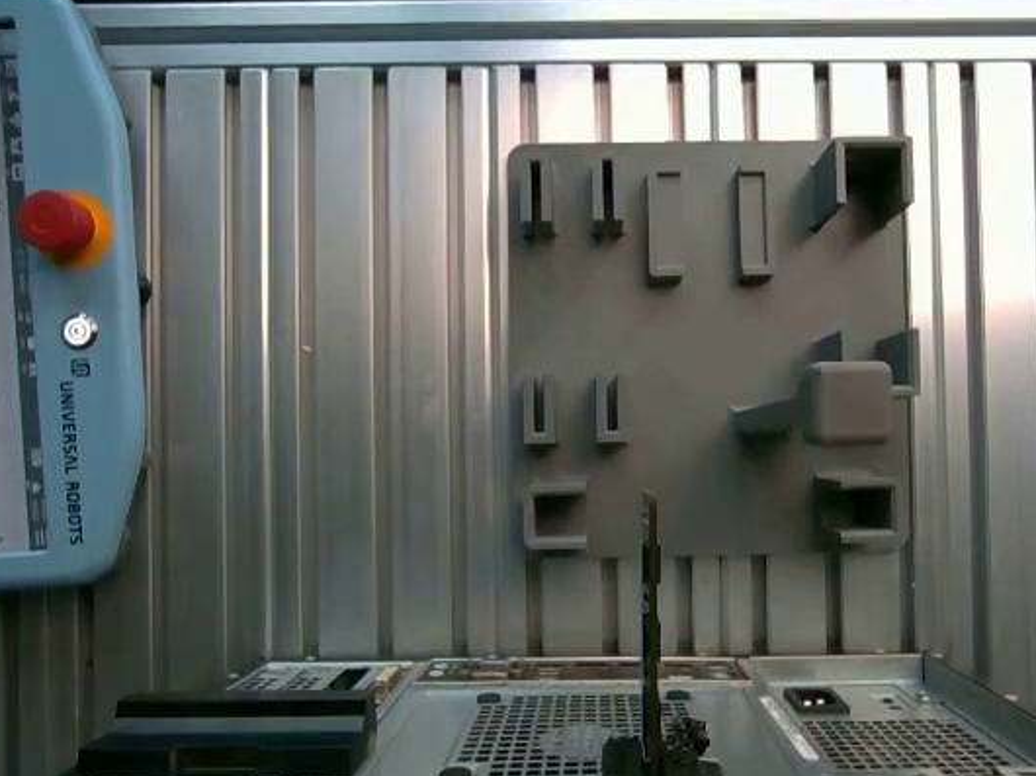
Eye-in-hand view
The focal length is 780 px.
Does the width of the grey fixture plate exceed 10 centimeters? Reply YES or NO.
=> YES
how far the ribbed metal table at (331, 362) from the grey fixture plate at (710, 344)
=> 19.9 centimeters
